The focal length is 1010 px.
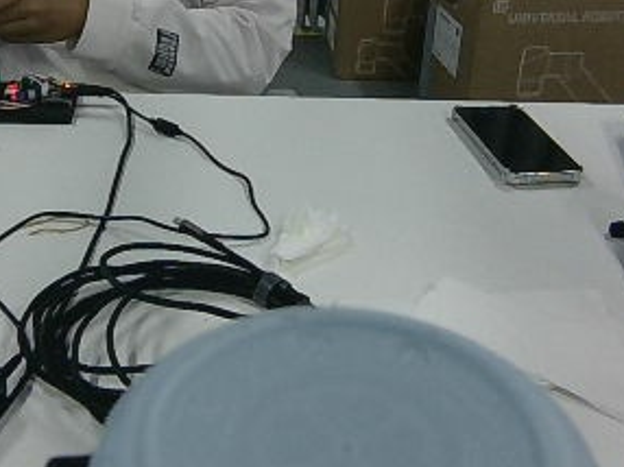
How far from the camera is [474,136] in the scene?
1052 mm

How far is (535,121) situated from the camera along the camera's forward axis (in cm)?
110.8

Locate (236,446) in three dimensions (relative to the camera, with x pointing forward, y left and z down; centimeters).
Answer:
(11.8, 0.9, 2.4)

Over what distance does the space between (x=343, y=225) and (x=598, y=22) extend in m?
1.92

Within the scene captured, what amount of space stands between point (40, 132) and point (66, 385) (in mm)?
410

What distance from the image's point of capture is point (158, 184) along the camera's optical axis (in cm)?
94.1

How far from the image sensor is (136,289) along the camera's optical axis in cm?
77.6

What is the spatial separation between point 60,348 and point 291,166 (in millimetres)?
348

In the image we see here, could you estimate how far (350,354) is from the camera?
5.20 inches

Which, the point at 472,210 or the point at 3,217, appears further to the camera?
the point at 472,210

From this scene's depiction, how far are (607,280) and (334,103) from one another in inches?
15.42

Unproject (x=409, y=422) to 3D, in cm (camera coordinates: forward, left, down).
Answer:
(12.2, -1.1, 2.2)

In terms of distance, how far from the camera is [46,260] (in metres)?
0.82

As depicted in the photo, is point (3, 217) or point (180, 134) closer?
point (3, 217)

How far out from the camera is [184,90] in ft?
4.24

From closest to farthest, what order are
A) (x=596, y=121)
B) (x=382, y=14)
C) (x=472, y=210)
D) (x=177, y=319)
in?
(x=177, y=319), (x=472, y=210), (x=596, y=121), (x=382, y=14)

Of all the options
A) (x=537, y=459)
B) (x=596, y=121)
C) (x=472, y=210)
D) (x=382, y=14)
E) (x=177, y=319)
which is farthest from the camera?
(x=382, y=14)

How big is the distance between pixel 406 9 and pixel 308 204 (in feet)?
6.91

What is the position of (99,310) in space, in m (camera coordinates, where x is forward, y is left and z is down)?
(0.756, 0.159, 0.058)

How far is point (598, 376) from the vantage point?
74.8 centimetres

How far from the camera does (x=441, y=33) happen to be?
2.74m

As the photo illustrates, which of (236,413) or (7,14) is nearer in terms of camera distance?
(236,413)

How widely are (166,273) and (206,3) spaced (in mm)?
640
